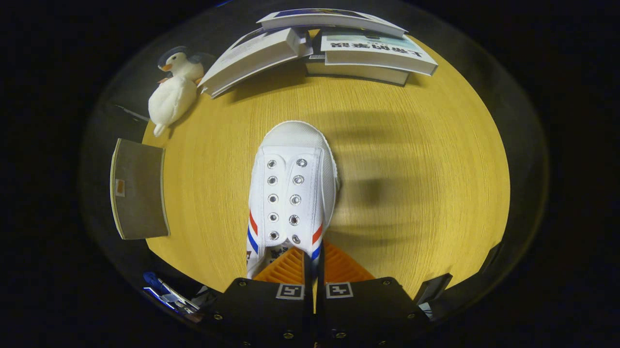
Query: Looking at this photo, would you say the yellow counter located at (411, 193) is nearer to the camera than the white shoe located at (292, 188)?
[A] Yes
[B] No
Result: B
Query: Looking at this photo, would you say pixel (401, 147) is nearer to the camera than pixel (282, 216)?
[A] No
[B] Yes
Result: A
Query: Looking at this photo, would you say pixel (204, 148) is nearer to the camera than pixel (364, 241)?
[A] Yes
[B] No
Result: B
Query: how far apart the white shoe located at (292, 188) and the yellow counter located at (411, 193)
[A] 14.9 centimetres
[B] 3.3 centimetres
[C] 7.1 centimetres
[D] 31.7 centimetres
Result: A
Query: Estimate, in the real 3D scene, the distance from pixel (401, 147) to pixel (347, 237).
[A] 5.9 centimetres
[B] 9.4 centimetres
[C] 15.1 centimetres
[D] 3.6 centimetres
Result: C
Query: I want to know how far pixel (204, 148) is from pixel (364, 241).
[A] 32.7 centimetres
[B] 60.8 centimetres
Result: A
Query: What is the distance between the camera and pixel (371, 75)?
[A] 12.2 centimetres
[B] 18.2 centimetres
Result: B
